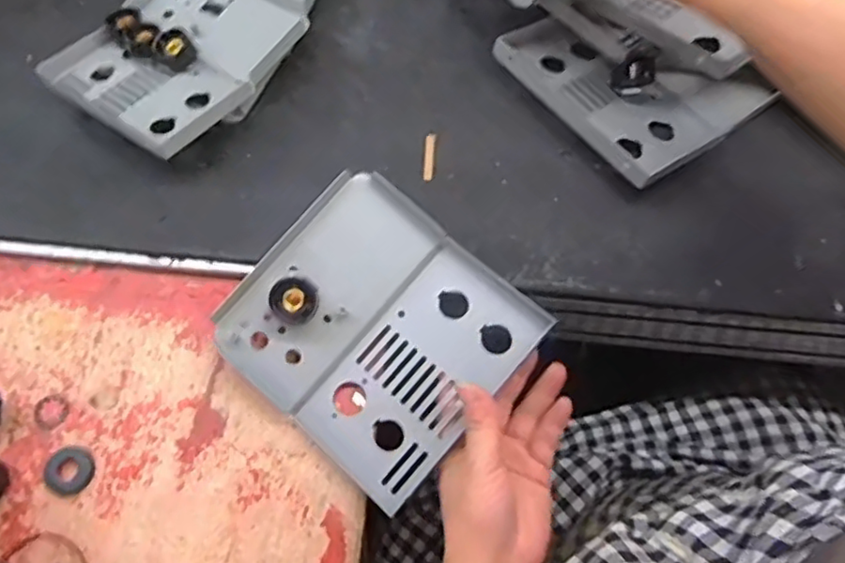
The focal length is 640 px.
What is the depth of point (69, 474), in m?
0.411
